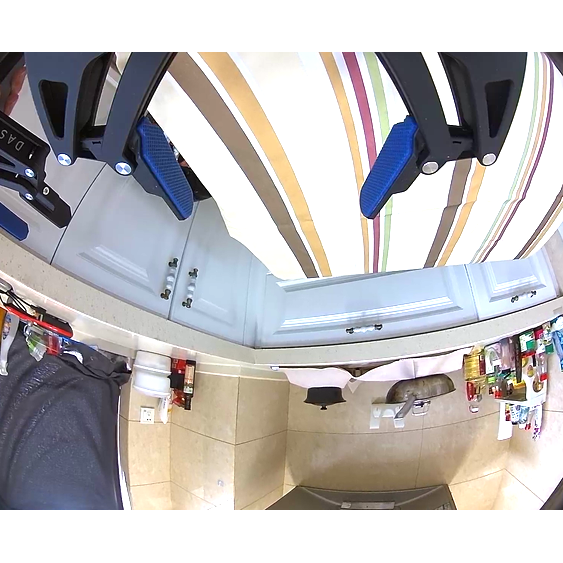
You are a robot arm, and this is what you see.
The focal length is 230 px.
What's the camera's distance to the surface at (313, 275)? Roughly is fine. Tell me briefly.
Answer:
The camera depth at the surface at (313, 275) is 55 cm.
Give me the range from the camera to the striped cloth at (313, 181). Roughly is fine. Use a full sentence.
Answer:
The estimated depth of the striped cloth at (313, 181) from the camera is 29 cm.
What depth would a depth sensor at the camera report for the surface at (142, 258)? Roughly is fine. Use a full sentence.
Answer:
The camera sees the surface at (142, 258) at a depth of 52 cm.
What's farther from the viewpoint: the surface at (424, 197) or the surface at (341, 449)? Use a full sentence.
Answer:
Out of the surface at (424, 197) and the surface at (341, 449), the one further from the camera is the surface at (341, 449).
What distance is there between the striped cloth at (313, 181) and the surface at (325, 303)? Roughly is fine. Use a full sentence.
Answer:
The distance from the striped cloth at (313, 181) to the surface at (325, 303) is 58 cm.
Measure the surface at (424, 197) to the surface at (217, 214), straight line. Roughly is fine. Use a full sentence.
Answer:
distance from the surface at (424, 197) to the surface at (217, 214) is roughly 71 cm
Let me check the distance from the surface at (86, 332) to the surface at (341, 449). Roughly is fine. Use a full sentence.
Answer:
A string stretched from the surface at (86, 332) to the surface at (341, 449) would measure 138 cm.
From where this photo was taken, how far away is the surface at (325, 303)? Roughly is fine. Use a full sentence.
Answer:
The surface at (325, 303) appears at a camera distance of 82 cm.
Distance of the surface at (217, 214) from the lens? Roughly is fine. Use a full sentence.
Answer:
In this image, the depth of the surface at (217, 214) is roughly 82 cm.
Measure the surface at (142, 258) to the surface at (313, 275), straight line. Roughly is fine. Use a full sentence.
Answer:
The distance of the surface at (142, 258) from the surface at (313, 275) is about 43 cm.
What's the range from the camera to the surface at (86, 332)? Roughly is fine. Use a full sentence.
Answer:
From where the picture was taken, the surface at (86, 332) is about 68 cm away.
